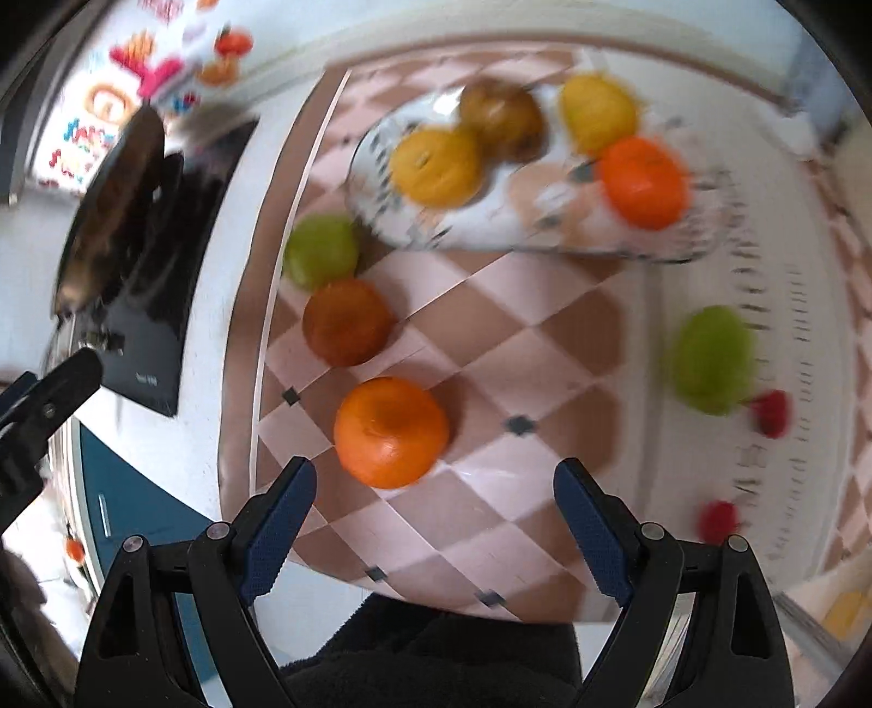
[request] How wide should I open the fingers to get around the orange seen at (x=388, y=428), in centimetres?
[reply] 5.9 cm
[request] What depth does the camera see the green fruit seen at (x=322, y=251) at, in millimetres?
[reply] 199 mm
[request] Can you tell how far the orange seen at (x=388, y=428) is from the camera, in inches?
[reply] 6.6 in
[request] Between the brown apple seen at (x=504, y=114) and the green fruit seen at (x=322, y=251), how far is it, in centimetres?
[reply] 14.6 cm
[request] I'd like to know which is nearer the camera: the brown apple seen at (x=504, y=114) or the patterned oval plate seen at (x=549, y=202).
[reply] The brown apple
